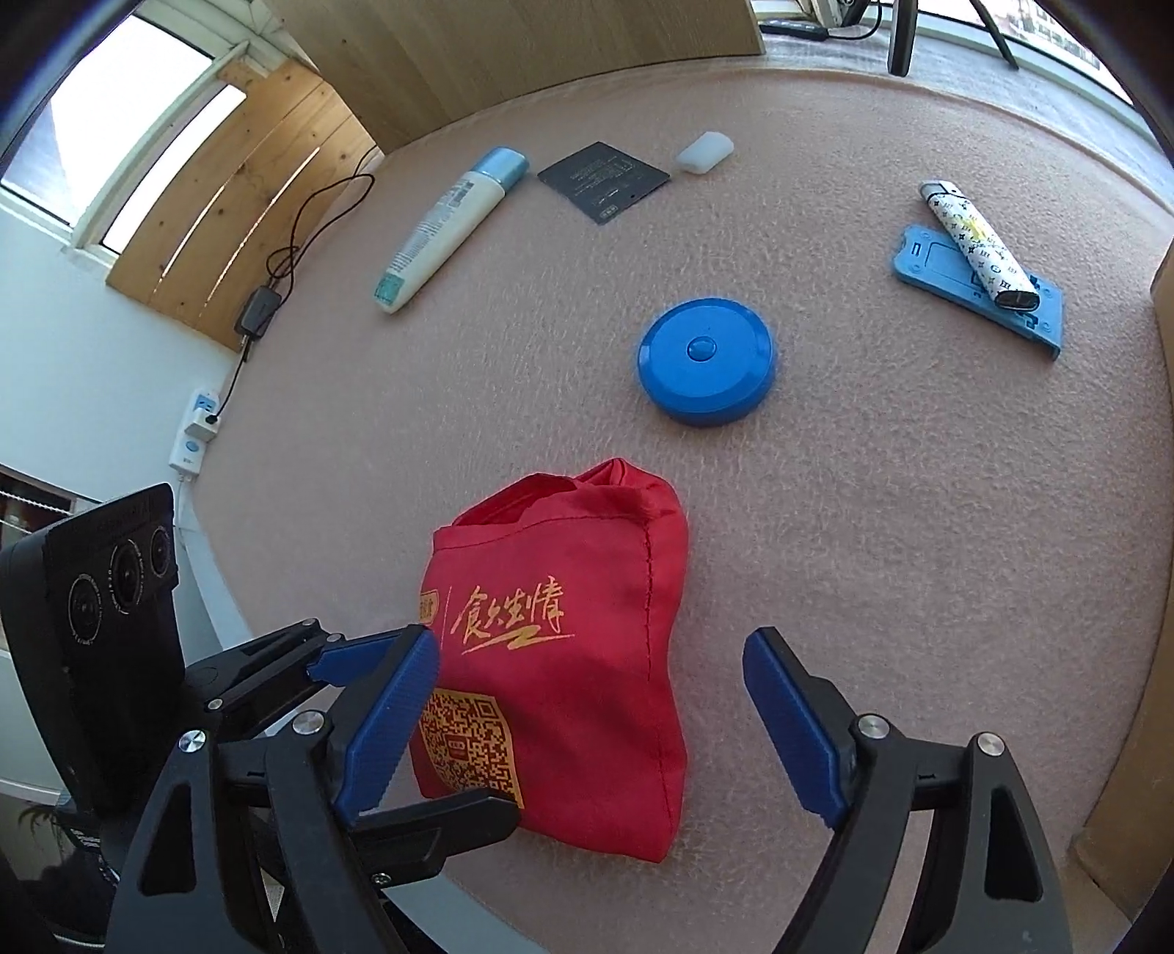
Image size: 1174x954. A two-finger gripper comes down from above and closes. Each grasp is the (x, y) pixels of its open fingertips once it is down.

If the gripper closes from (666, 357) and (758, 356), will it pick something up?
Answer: No

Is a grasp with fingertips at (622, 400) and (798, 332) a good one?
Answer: Yes

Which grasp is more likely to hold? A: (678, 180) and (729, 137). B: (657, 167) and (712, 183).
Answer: A

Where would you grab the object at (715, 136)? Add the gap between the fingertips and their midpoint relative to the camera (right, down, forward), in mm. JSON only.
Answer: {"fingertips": [[660, 186], [748, 134]], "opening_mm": 68, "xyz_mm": [63, -191, 185]}

